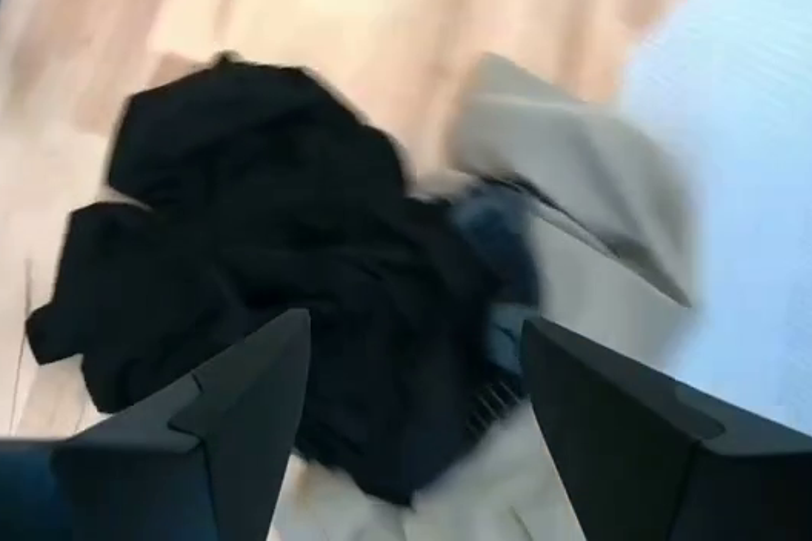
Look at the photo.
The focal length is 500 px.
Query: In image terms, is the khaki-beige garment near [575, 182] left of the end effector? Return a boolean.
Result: False
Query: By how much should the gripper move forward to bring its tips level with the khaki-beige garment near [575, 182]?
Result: 227 mm.
